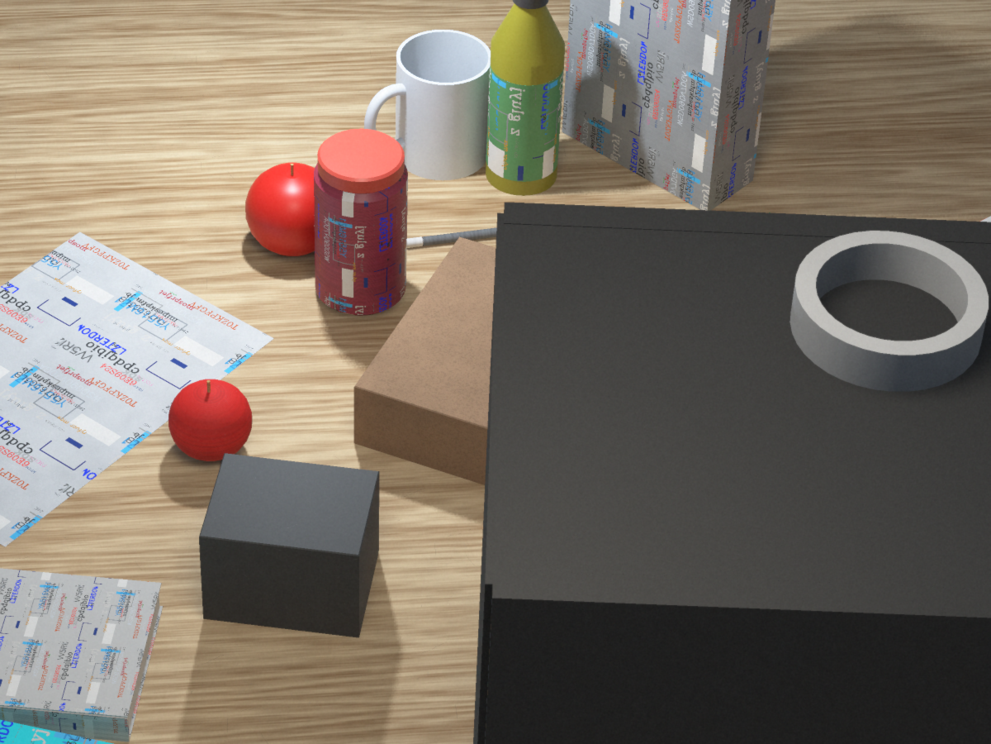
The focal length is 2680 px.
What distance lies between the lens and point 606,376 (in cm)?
132.1

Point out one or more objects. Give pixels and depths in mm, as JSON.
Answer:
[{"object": "mug", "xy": [439, 103], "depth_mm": 2228}]

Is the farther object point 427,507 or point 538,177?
point 538,177

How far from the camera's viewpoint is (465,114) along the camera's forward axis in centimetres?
224.1

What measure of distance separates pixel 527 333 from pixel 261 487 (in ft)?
1.876

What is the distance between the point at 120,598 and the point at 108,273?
38.8 centimetres

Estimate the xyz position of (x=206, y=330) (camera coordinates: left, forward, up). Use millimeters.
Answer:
(229, 2125, 33)

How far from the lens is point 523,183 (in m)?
2.261

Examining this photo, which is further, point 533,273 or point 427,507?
point 427,507

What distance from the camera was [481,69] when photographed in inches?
89.65

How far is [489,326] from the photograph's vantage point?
205.0cm

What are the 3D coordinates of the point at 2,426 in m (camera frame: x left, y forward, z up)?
(0.373, 2.034, -0.042)

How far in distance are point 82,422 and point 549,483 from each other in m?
0.849

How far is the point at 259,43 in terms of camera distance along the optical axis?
242.2 cm

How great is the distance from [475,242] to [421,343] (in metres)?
0.129

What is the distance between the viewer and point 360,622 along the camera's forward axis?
74.10 inches

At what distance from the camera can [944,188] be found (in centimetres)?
229.8

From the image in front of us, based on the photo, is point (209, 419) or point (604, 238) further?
point (209, 419)
